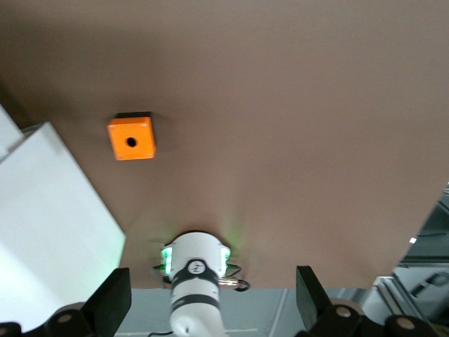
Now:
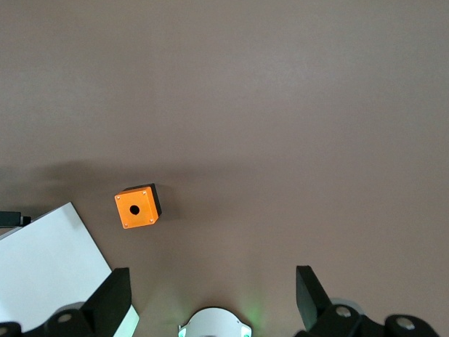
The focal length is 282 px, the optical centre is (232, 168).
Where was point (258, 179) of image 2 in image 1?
[263, 121]
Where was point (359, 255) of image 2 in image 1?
[336, 197]
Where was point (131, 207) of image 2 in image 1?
[128, 139]
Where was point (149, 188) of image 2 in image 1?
[148, 120]
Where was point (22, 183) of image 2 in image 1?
out of view
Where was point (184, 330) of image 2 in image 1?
[169, 249]
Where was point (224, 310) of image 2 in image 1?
[207, 234]
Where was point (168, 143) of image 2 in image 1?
[172, 69]
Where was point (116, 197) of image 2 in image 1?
[110, 126]
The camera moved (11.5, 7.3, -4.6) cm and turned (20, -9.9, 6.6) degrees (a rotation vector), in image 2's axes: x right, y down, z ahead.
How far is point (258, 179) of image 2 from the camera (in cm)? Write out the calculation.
Same point in image 1: (263, 121)
Lens distortion: small
Without the rotation = (263, 121) rotated by (-20, 9.9, -6.6) degrees = (314, 214)
Parallax in x = 314 - 258 = 56 px
Pixels from centre = 314 - 232 = 82 px
Depth = (focal length * move right - pixels from centre * move ahead) / parallax = (282 * 11.5 - 82 * (-4.6)) / 56 = (3243 - (-377.2)) / 56 = 3620.2 / 56 = 64.6 cm
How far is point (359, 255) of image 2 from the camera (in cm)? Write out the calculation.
Same point in image 1: (336, 197)
Lens distortion: small
Without the rotation = (336, 197) rotated by (-20, 9.9, -6.6) degrees = (420, 294)
Parallax in x = 420 - 359 = 61 px
Pixels from centre = 420 - 232 = 188 px
Depth = (focal length * move right - pixels from centre * move ahead) / parallax = (282 * 11.5 - 188 * (-4.6)) / 61 = (3243 - (-864.8)) / 61 = 4107.8 / 61 = 67.3 cm
